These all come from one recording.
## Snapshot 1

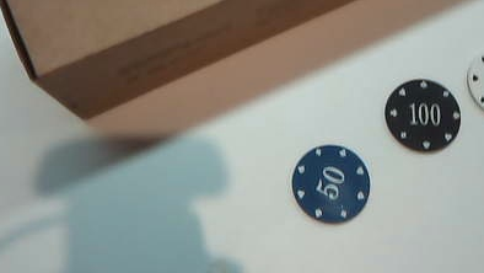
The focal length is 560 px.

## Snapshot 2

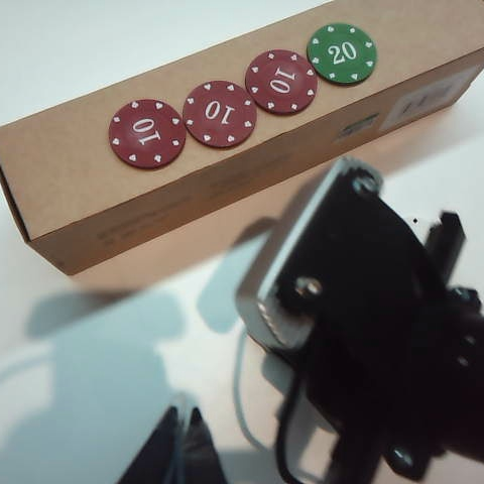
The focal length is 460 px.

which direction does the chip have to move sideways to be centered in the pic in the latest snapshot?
right
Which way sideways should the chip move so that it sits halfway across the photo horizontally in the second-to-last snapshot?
left
